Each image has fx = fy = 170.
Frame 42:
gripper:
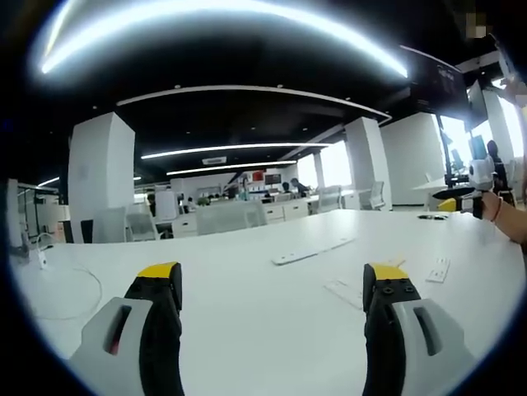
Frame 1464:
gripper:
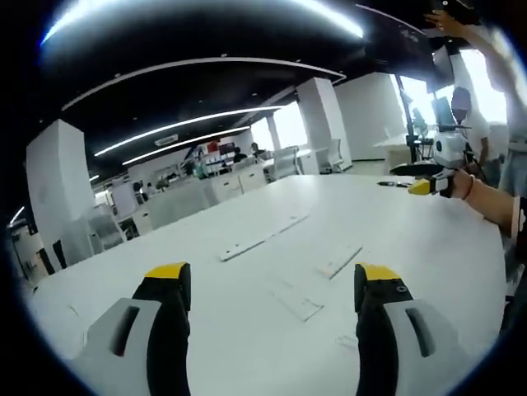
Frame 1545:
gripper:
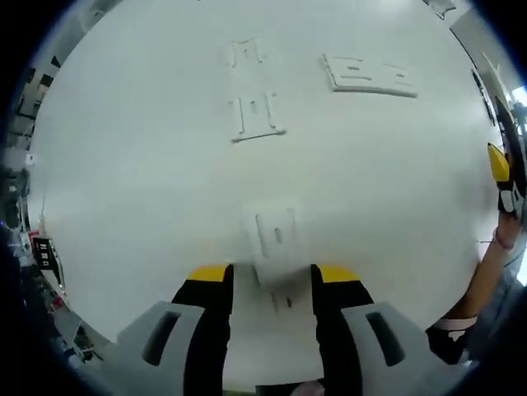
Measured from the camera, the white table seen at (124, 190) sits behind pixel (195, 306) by 8 cm.
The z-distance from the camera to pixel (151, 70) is 14 cm.
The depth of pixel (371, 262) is 12 cm.
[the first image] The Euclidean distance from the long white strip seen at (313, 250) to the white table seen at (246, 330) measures 45 cm.
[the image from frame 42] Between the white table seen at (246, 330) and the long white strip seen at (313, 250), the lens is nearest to the white table.
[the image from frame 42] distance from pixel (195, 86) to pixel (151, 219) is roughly 233 cm
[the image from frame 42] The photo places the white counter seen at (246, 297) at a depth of 34 cm.
